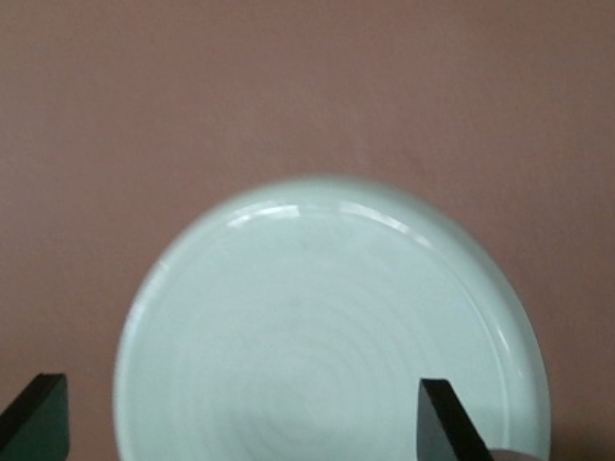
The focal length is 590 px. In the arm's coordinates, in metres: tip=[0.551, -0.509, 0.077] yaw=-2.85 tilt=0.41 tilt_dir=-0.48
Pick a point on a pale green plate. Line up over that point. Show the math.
Pale green plate: pixel (331, 357)
Spot straight below the gripper: (312, 355)
Gap right in the image ≈ 0.008 m
Gap up in the image ≈ 0.000 m
Image right, in the arm's axes = (cos(yaw), sin(yaw)) = (cos(-2.85), sin(-2.85)) = (-0.958, -0.287)
Image up, in the arm's axes = (-sin(yaw), cos(yaw)) = (0.287, -0.958)
Move = gap right · image right + gap up · image up = 0.008 · (-0.958, -0.287) + 0.000 · (0.287, -0.958) = (-0.008, -0.002) m
New position = tip + move = (0.551, -0.509) + (-0.008, -0.002) = (0.543, -0.511) m
Distance to move = √((-0.008)² + (-0.002)²) = 0.008 m
Lined up before moving (within 0.02 m)? 0.008 < 0.02, so yes
